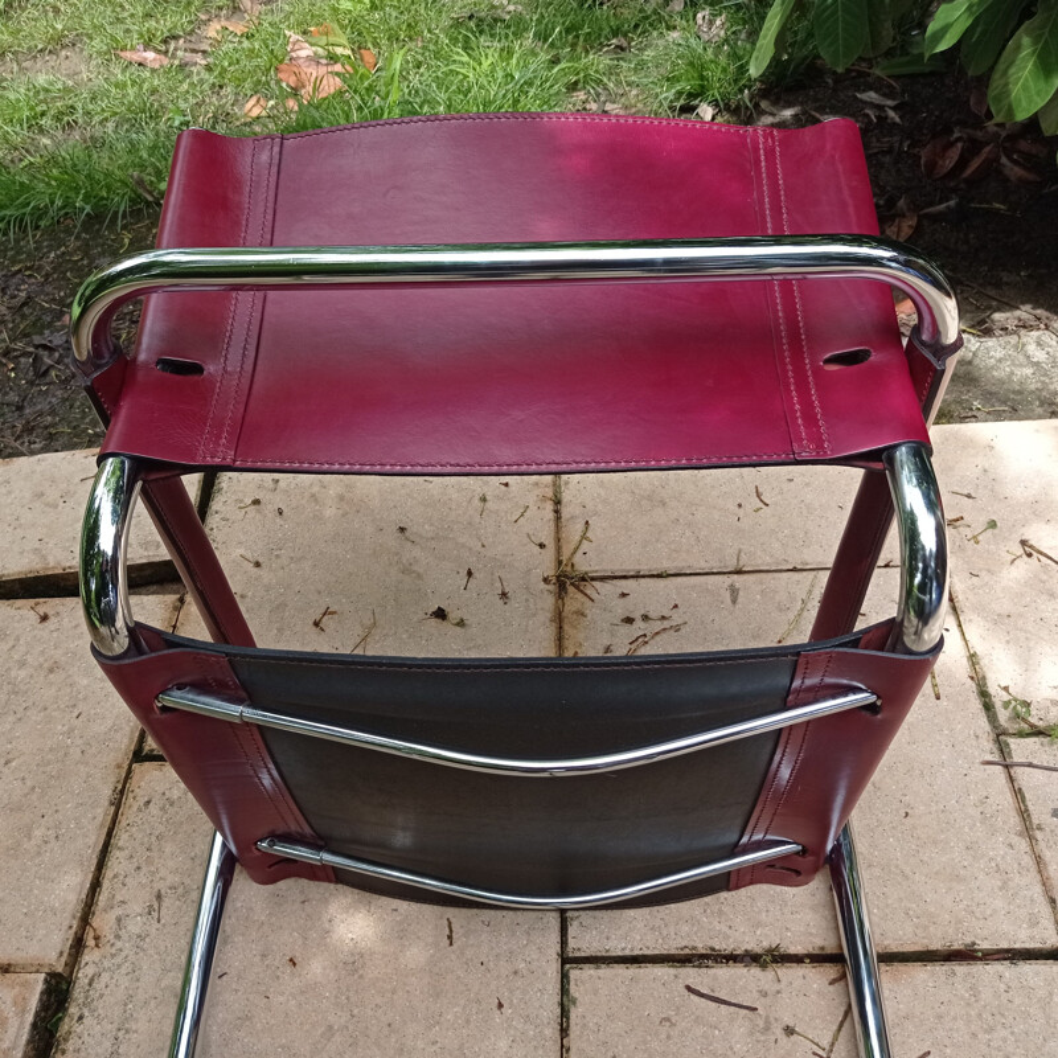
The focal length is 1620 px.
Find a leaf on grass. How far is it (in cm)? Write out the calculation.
Position in the image: (316, 64)
Endpoints: (281, 80), (365, 48)
Size in the image = √((365 − 281)² + (80 − 48)²) = 90 px
Real size ≈ 11.9 cm
Depth = focal length × real size ÷ size in the image = 1620 × 11.9 ÷ 90 = 214.2 cm
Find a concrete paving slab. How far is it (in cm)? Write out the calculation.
Position in the image: (389, 562)
Endpoints: (217, 549), (550, 570)
Size in the image = √((550 − 217)² + (570 − 549)²) = 334 px
Real size ≈ 31.4 cm
Depth = focal length × real size ÷ size in the image = 1620 × 31.4 ÷ 334 = 152.3 cm
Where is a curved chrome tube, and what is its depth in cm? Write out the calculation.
Position in the image: (507, 269)
Endpoints: (77, 295), (936, 269)
Size in the image = √((936 − 77)² + (295 − 269)²) = 859 px
Real size ≈ 48.8 cm
Depth = focal length × real size ÷ size in the image = 1620 × 48.8 ÷ 859 = 92.0 cm
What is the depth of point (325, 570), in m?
1.520
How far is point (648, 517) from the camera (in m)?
1.541
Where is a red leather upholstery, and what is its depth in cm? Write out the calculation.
Position in the image: (512, 332)
Endpoints: (148, 312), (889, 299)
Size in the image = √((889 − 148)² + (312 − 299)²) = 741 px
Real size ≈ 48.7 cm
Depth = focal length × real size ÷ size in the image = 1620 × 48.7 ÷ 741 = 106.5 cm
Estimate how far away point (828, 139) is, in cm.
114.4
